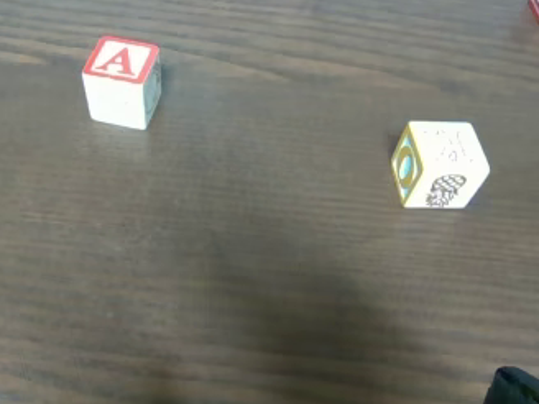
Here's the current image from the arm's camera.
Trimming the picture from its left side, which would disappear sooner: the butterfly block @ (439, 165) or the pale block @ (122, 69)? The pale block.
Of the left or right border of the picture, which does the butterfly block @ (439, 165) sit away from? Left.
Cutting away the image from the bottom up, is the pale block @ (122, 69) gone before the butterfly block @ (439, 165)? No.
If the image is covered over from the bottom upward, is the pale block @ (122, 69) hidden before the butterfly block @ (439, 165)? No.
The pale block @ (122, 69) should sit in the middle of the final image. Adding canvas is not allowed, only trimming: which side, left or right? Right.
